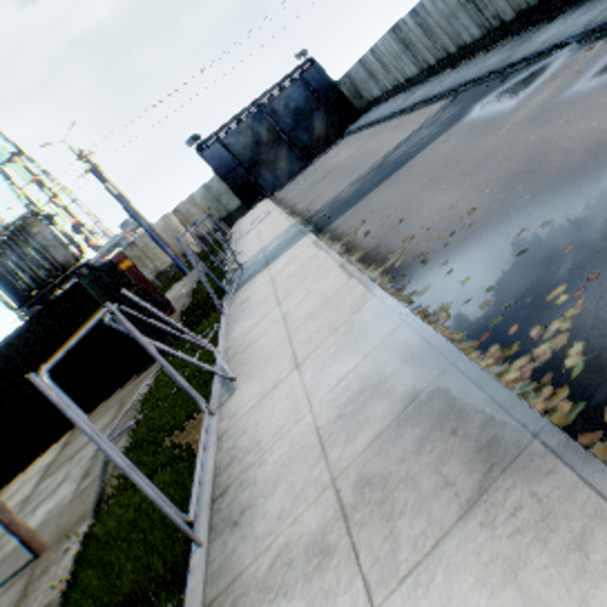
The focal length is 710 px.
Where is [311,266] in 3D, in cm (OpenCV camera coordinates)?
(23, -85, 1564)

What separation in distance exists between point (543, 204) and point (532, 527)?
17.1 feet

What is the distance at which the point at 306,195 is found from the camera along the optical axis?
33649mm

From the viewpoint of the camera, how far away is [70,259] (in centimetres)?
3104

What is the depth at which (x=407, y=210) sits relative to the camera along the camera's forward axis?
14.1 metres

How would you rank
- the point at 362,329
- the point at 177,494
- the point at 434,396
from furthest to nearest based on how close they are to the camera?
the point at 177,494 → the point at 362,329 → the point at 434,396

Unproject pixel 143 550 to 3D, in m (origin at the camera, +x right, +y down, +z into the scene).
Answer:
(-1.49, 2.37, 8.57)

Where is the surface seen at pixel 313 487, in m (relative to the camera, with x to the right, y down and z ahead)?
(0.16, 1.48, 6.66)

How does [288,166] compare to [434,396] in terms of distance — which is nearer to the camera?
[434,396]

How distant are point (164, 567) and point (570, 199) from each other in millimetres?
5609

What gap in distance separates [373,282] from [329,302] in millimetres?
1037

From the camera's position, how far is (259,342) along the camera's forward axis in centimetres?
1320

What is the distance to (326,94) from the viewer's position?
177 ft

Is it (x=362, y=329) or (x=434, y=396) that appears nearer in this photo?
(x=434, y=396)

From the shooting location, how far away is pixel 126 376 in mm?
22156

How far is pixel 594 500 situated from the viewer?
374 cm

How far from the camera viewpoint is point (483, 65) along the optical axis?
77.5 ft

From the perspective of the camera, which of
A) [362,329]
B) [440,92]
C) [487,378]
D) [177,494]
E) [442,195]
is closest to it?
[487,378]

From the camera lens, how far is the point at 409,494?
5.29m

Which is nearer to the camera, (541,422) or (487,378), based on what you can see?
(541,422)

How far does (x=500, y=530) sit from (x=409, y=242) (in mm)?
8042

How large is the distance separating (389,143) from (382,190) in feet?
28.7

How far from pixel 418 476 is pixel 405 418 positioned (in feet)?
3.08
